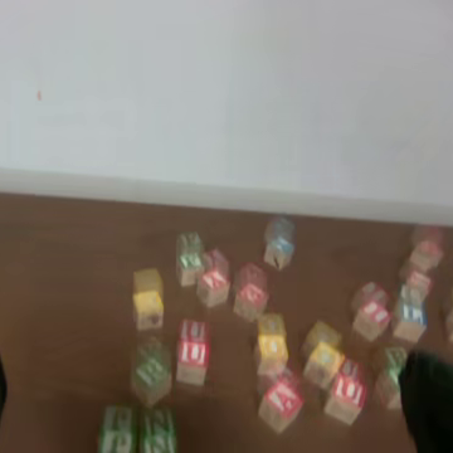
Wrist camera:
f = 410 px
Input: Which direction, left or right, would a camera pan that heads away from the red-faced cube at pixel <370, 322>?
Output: left
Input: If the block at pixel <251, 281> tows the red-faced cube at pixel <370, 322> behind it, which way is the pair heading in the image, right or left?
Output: left
